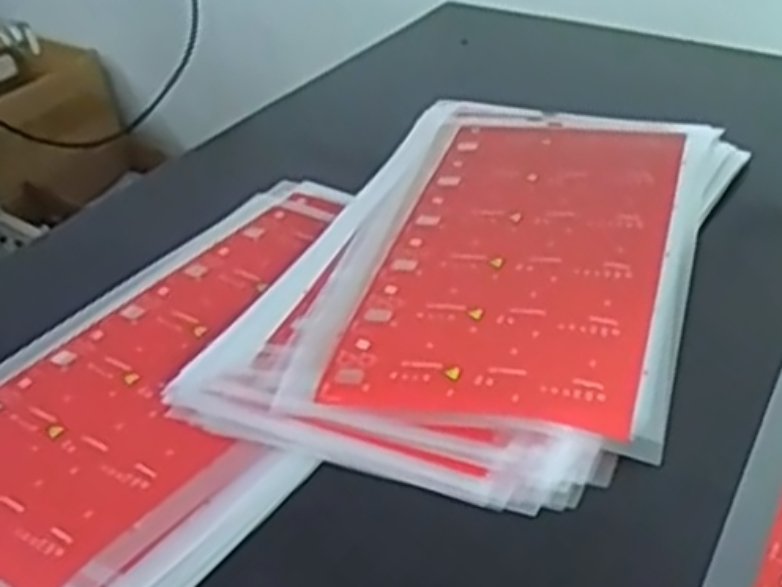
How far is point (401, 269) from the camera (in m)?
0.561
